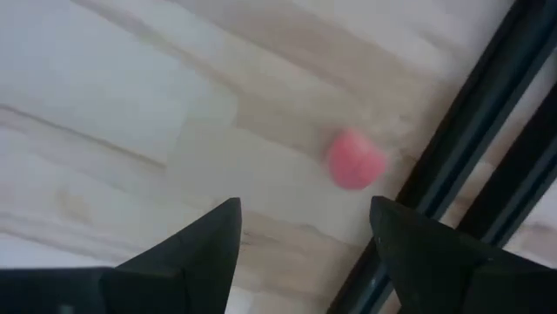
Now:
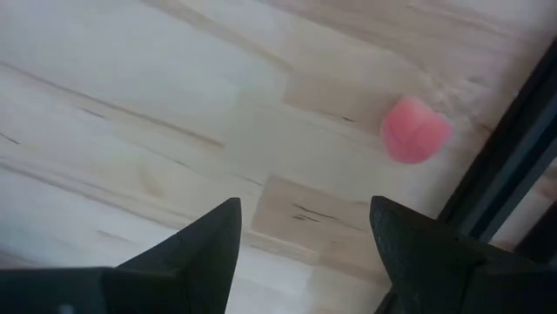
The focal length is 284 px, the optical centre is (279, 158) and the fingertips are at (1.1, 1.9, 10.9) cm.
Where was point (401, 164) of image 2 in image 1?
[344, 191]
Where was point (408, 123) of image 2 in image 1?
[351, 153]
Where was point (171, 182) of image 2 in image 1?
[104, 208]
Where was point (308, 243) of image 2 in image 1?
[251, 268]
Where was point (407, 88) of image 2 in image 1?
[348, 121]
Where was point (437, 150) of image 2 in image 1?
[375, 178]
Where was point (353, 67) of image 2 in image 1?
[302, 98]
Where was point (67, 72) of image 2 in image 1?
out of view
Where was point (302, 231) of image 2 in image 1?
[246, 256]
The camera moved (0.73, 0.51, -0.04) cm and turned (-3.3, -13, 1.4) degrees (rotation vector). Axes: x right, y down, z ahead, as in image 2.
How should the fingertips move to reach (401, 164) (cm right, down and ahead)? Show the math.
Same point in image 1: (344, 191)
Lens distortion: small, but the parallax is too slight for a reliable depth
Depth ≈ 16.6 cm
Right of the camera = (x - centre x) × depth / focal length = (401 - 279) × 16.6 / 284 = 7.1 cm
Down from the camera = (y - centre y) × depth / focal length = (164 - 158) × 16.6 / 284 = 0.4 cm
From the fingertips = (right, down, depth) - fingertips = (7.1, 0.4, 16.6) - (1.1, 1.9, 10.9) = (6.0, -1.5, 5.7) cm
Between the fingers? no
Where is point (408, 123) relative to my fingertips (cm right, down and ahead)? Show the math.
Same point in image 1: (351, 153)
Lens distortion: small, but the parallax is too slight for a reliable depth
Depth ≈ 14.9 cm
Right of the camera = (x - centre x) × depth / focal length = (408 - 279) × 14.9 / 284 = 6.8 cm
Down from the camera = (y - centre y) × depth / focal length = (123 - 158) × 14.9 / 284 = -1.8 cm
From the fingertips = (right, down, depth) - fingertips = (6.8, -1.8, 14.9) - (1.1, 1.9, 10.9) = (5.7, -3.7, 4.0) cm
Between the fingers? no
